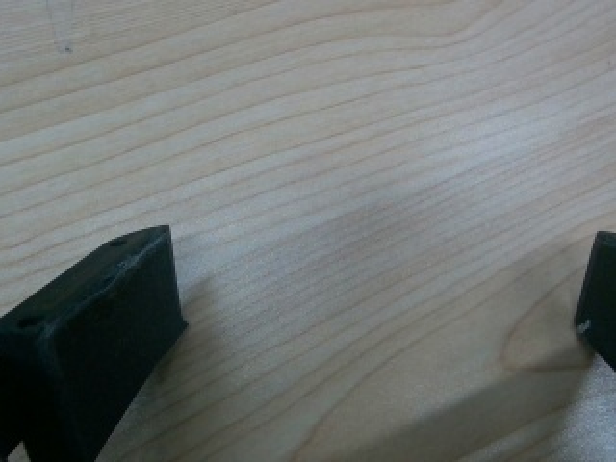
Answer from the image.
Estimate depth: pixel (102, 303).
About 66 mm.
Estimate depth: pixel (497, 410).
About 90 mm.
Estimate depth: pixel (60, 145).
About 126 mm.
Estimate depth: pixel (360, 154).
About 118 mm.
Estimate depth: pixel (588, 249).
About 104 mm.
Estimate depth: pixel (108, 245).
About 81 mm.
